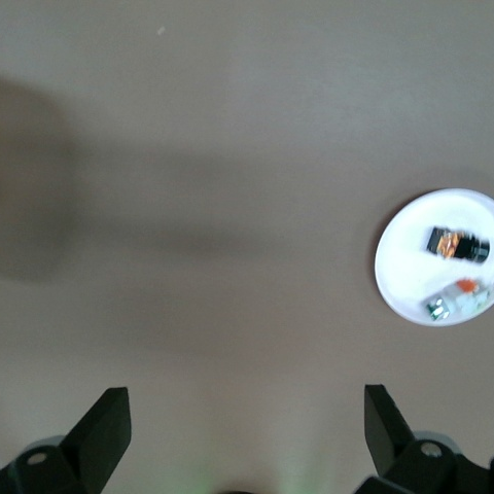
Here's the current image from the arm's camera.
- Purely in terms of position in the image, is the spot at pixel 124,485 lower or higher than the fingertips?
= lower
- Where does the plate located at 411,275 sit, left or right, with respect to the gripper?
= right
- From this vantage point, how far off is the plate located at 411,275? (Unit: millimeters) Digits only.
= 534
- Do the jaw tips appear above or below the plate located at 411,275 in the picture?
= below
